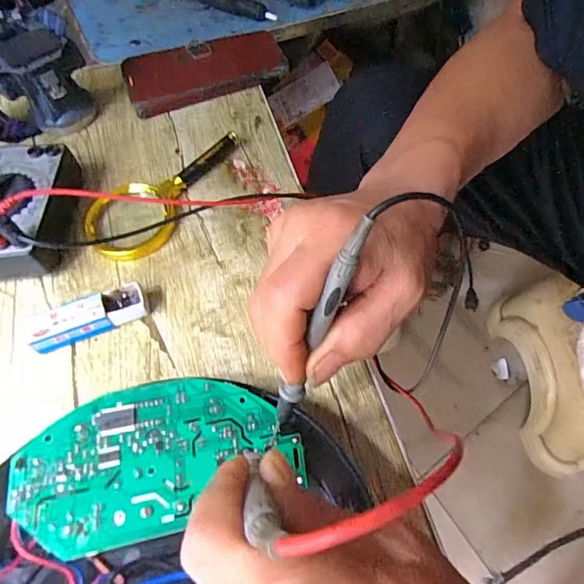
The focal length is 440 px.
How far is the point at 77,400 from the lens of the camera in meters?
0.326

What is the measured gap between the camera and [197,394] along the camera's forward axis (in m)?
0.275

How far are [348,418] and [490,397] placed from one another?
0.561m

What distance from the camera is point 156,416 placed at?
0.271 m

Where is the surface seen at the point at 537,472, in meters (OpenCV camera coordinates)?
(0.390, 0.278, 0.701)

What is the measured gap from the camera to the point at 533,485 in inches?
27.37

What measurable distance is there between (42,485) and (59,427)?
0.088ft

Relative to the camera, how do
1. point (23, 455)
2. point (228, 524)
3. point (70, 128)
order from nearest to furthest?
point (228, 524) → point (23, 455) → point (70, 128)

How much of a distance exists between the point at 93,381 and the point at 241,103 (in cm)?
29.0

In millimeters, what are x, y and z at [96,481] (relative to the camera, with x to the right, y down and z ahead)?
(-98, 94, 261)

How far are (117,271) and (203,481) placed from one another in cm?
17.7

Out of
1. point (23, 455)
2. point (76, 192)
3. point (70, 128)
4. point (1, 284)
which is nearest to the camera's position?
point (23, 455)

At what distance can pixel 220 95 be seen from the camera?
0.446m

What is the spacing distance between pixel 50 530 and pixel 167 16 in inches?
21.64

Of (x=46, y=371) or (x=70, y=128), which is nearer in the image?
(x=46, y=371)

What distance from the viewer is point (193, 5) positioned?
0.539 m

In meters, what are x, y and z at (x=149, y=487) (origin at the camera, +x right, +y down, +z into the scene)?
(-0.071, 0.099, 0.261)

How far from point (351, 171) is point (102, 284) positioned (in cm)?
59.4

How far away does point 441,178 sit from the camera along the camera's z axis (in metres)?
0.251

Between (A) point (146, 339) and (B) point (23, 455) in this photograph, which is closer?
(B) point (23, 455)

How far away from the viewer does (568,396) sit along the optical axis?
2.005 ft

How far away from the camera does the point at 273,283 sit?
0.204m

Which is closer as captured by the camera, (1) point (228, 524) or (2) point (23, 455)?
(1) point (228, 524)
